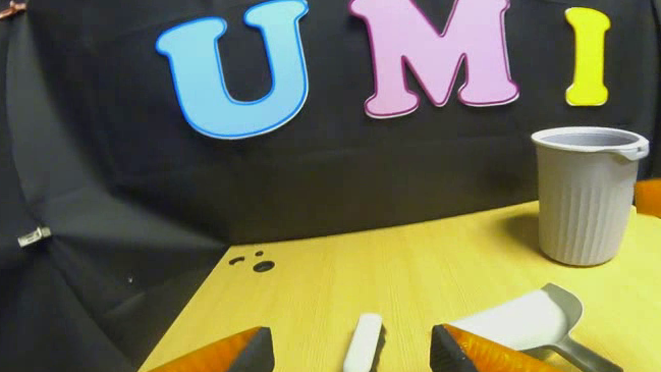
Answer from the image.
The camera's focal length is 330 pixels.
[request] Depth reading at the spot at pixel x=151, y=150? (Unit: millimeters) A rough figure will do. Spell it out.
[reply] Six hundred ninety-eight millimetres
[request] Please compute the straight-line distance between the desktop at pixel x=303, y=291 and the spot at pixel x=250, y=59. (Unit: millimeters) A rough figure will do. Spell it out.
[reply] Five hundred fifty-one millimetres
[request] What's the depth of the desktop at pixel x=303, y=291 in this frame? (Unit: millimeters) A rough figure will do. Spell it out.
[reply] Six hundred twenty-eight millimetres
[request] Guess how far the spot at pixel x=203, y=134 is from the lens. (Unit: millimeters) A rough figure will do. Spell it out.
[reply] Six hundred eighty-one millimetres
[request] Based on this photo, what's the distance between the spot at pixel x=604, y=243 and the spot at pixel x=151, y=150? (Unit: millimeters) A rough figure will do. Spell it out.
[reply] Nine hundred seventy-seven millimetres
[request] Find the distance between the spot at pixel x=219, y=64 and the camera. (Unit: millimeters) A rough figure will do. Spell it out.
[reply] Six hundred thirteen millimetres
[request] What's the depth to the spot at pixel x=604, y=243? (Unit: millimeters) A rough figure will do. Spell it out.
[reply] Four hundred thirteen millimetres
